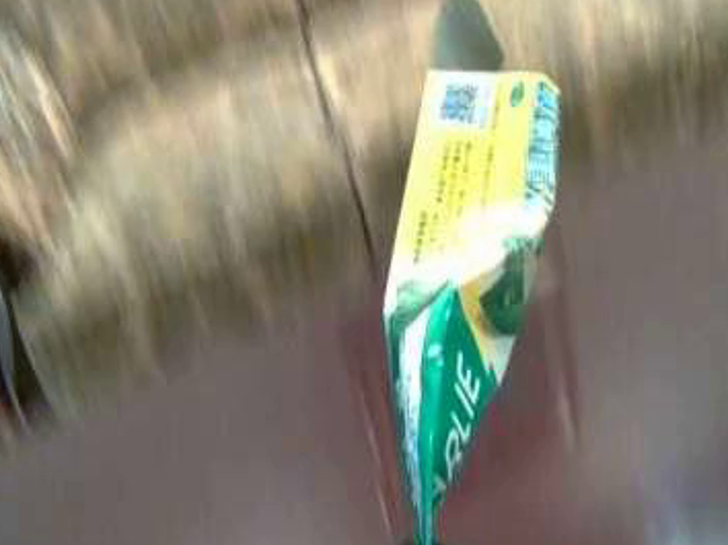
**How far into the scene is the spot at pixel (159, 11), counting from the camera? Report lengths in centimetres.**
143.6 centimetres

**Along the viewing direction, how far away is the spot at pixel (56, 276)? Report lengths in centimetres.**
103.1 centimetres

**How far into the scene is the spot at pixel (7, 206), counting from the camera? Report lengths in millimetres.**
1034 millimetres

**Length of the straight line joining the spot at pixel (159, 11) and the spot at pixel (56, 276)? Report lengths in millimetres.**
577 millimetres

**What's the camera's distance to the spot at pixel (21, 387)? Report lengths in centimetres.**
101.1 centimetres

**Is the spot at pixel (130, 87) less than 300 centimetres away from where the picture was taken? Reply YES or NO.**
YES

